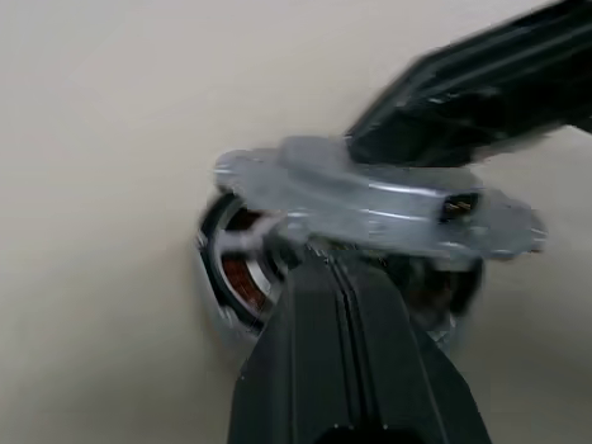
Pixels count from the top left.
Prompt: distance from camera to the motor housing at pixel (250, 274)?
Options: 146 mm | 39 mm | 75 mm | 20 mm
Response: 146 mm

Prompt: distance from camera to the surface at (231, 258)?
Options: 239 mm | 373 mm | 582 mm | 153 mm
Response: 153 mm

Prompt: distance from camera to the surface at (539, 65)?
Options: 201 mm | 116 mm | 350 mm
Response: 116 mm

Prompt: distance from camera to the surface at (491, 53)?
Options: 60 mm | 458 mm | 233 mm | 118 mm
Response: 118 mm

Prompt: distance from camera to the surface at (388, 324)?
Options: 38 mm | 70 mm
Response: 70 mm

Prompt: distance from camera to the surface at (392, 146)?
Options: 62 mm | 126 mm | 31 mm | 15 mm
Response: 126 mm

